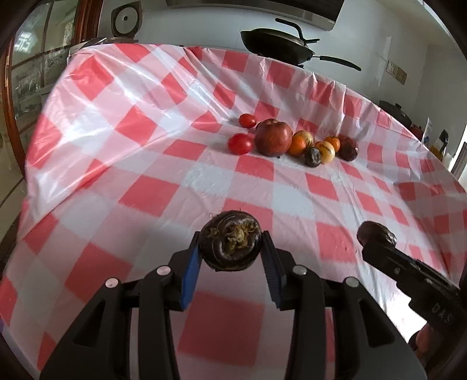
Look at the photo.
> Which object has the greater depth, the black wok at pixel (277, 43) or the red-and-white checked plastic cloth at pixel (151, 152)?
black wok
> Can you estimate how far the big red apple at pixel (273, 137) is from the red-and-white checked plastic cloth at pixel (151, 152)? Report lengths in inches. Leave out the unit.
7.4
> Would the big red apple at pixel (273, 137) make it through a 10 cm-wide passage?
yep
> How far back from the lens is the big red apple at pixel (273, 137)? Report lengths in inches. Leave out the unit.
10.6
